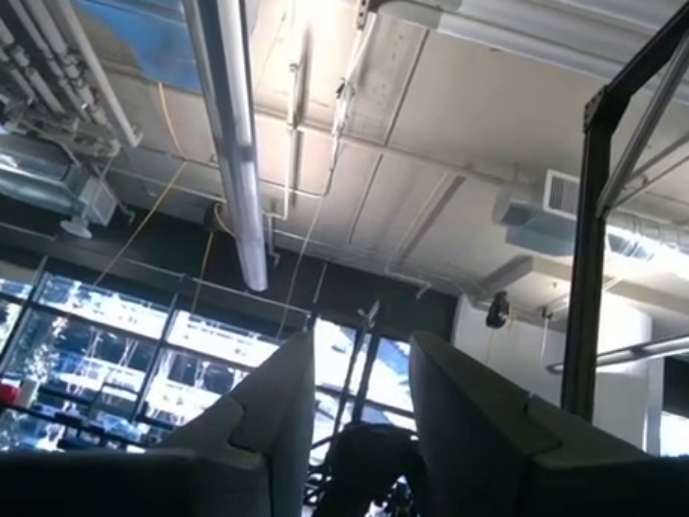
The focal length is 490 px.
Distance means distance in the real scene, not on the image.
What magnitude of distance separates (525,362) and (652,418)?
95.5cm

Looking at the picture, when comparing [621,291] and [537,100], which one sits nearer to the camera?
[537,100]

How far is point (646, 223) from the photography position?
2.646 m

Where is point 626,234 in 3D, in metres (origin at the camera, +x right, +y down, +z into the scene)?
(1.484, -0.126, 2.616)

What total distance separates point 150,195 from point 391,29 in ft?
8.034

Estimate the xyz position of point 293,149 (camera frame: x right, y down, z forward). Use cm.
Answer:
(-31.2, -65.4, 295.4)

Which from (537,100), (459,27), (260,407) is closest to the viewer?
(260,407)

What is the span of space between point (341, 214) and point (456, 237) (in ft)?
2.681

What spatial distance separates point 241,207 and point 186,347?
154.5 centimetres

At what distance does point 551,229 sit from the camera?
281.8 centimetres

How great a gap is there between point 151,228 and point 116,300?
26.13 inches

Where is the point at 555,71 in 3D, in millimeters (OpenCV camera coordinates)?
(903, -801, 2130)

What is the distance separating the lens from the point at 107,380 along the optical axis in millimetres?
3571

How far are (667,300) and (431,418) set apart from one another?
4.064 metres

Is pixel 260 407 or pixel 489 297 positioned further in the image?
pixel 489 297

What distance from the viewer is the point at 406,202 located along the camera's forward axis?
10.532 feet

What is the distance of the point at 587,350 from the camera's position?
2.371ft

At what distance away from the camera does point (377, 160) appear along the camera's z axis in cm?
290.4

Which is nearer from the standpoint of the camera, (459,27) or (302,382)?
(302,382)

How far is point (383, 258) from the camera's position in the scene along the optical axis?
3929 millimetres

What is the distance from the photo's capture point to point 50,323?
3.661m

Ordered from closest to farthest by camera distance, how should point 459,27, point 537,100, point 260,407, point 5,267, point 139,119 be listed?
point 260,407 < point 459,27 < point 537,100 < point 139,119 < point 5,267

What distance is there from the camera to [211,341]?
3780 mm
